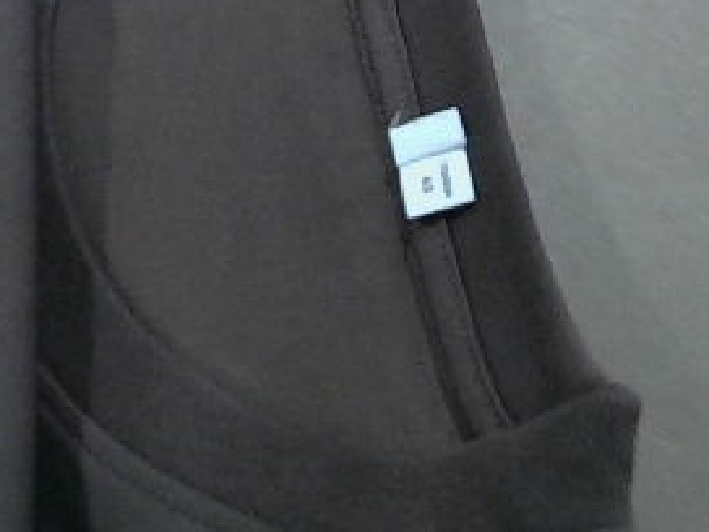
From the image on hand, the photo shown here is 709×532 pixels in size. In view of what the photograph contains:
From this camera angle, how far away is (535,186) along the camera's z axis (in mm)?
217

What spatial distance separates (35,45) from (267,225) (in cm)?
6.2

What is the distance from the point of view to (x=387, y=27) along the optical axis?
0.23 m

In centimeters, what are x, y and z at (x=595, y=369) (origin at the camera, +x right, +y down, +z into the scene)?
(3.9, 1.7, 20.0)

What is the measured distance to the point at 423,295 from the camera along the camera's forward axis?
0.21 meters

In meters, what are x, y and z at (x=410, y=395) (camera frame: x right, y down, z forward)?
(0.009, 0.022, 0.205)

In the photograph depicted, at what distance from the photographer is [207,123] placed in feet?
0.75

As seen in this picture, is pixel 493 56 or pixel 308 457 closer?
pixel 308 457

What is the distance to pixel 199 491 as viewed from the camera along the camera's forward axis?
7.97 inches

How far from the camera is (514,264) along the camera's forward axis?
0.686 feet

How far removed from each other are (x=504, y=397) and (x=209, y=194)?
2.64 inches

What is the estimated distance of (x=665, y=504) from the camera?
19.7 cm

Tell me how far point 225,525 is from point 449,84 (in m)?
0.09

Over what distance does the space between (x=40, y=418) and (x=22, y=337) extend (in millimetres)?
15

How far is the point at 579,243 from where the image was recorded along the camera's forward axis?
0.697ft

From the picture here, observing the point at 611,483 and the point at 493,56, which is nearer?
the point at 611,483

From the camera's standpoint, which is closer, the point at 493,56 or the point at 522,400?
the point at 522,400

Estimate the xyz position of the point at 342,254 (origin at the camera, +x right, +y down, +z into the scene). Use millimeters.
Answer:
(-2, -2, 216)

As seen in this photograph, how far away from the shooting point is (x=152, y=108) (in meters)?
0.23

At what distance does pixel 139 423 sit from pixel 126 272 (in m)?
0.03
